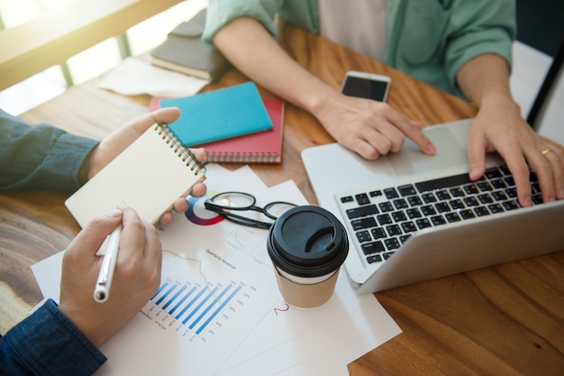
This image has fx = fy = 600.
camera depth of the spot at pixel (320, 65): 94.9 centimetres.
Distance (the spiral notepad at (141, 179), the laptop keyboard at (426, 208)): 34.0 centimetres.
3D distance between the spot at pixel (320, 65) and the pink notebook at (249, 142): 22.3 centimetres.
deeper object, the pink notebook at (249, 142) vs the spot at pixel (86, 240): The pink notebook at (249, 142).
